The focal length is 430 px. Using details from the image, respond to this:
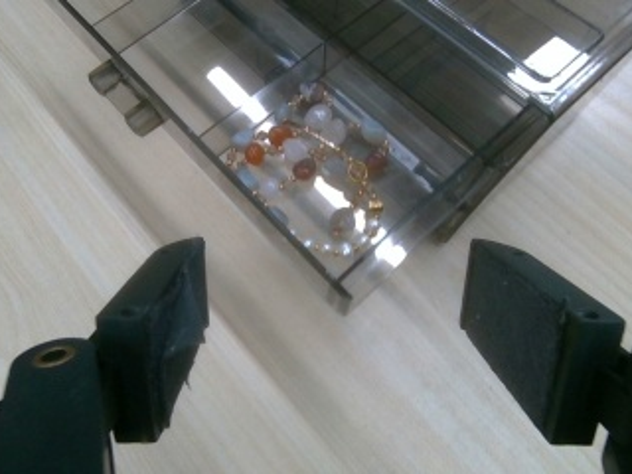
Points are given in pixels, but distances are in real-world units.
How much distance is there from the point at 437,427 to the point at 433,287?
66 mm

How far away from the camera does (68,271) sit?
0.699 feet

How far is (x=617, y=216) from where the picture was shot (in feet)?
0.803

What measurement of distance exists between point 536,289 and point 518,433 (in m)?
0.155

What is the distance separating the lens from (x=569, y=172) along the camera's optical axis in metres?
0.253

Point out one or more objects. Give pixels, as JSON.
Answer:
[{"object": "beaded bracelet", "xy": [318, 164]}]

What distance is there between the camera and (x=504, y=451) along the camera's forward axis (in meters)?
0.196

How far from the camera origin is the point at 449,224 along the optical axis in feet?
0.731

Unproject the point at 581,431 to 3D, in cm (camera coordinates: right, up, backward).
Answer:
(4.4, -3.2, -7.3)

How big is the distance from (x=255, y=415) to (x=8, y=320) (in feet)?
0.426

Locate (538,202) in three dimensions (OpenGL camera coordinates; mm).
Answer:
(123, 19, -244)

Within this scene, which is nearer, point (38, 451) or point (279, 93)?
point (38, 451)

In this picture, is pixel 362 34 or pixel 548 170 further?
pixel 548 170

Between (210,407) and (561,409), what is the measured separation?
0.158 m

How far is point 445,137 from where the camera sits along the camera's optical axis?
0.169 m

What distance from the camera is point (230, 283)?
216 millimetres

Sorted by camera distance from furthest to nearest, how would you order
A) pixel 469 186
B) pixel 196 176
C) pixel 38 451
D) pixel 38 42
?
1. pixel 38 42
2. pixel 196 176
3. pixel 469 186
4. pixel 38 451

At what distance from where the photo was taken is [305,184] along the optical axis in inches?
6.24
